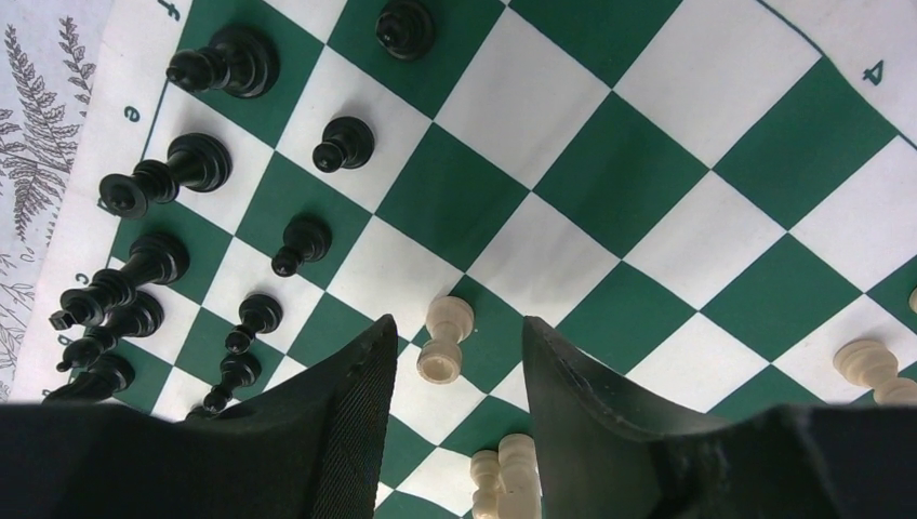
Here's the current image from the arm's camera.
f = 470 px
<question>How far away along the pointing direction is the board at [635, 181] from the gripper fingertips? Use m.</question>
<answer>0.029 m</answer>
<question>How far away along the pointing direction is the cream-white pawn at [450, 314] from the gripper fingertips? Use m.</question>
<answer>0.008 m</answer>
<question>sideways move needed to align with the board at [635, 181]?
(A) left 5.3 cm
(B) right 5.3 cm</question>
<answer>(B)</answer>
